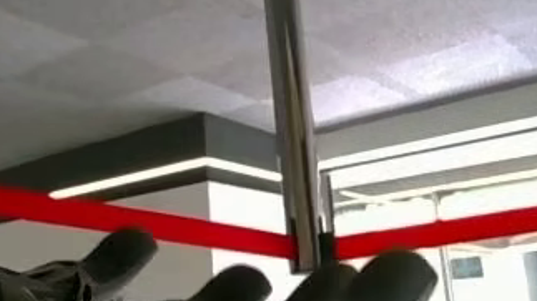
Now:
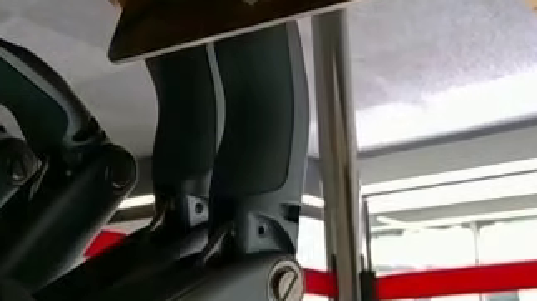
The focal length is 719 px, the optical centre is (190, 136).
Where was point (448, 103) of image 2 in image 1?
[404, 76]
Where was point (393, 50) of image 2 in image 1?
[347, 22]
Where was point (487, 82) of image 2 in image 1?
[441, 53]
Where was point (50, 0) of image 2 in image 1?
out of view
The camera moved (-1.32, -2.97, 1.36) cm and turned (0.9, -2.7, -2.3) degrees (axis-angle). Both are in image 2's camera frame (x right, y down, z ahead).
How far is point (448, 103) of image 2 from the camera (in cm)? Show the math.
Match in image 1: (404, 76)
Lens distortion: small
Without the rotation = (404, 76) rotated by (-0.9, 2.7, 2.3) degrees = (443, 96)
Parallax in y = 96 - 103 = -7 px, too small to triangulate
Estimated depth ≈ 272.3 cm
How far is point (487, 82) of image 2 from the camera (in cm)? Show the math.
Match in image 1: (441, 53)
Lens distortion: small
Without the rotation = (441, 53) rotated by (-0.9, 2.7, 2.3) degrees = (482, 74)
Parallax in y = 74 - 82 = -8 px, too small to triangulate
Estimated depth ≈ 250.6 cm
